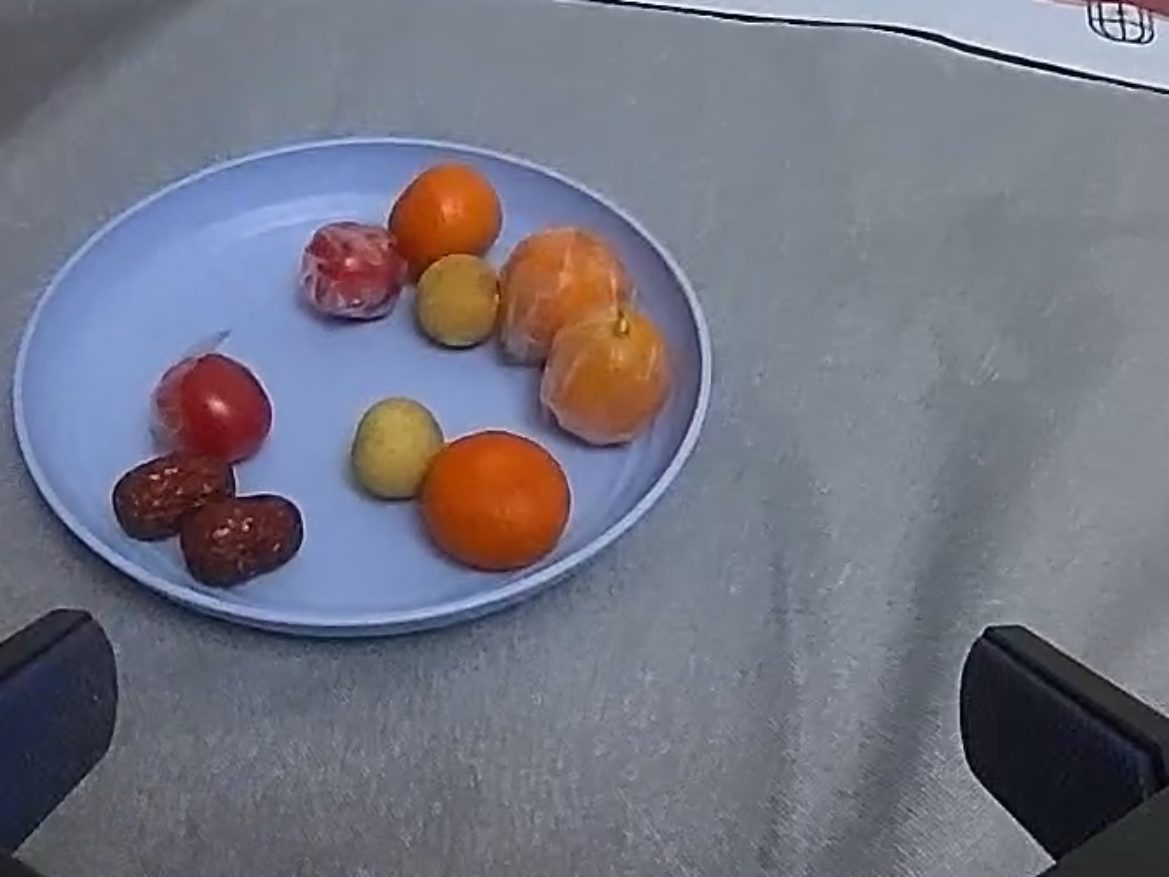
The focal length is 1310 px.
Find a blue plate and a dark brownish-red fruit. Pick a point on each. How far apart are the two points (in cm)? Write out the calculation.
Blue plate: pixel (189, 269), depth ≈ 40.9 cm
Dark brownish-red fruit: pixel (248, 537), depth ≈ 31.9 cm
Difference in the image plane ≈ 8.2 cm
Depth difference = 40.9 − 31.9 = 9.0 cm
Straight-line distance = √(difference in the image plane² + depth difference²) = √(8.2² + 9.0²) = 12.2 cm
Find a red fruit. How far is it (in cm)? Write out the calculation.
Pixel: (354, 269)
Edges: (301, 265), (408, 277)
Apparent span = √((408 − 301)² + (277 − 265)²) = 108 px
Actual span ≈ 3.3 cm
Depth = focal length × actual span ÷ apparent span = 1310 × 3.3 ÷ 108 = 40.0 cm
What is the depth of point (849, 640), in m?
0.316
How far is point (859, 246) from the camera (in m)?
0.440
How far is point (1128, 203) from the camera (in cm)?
45.6
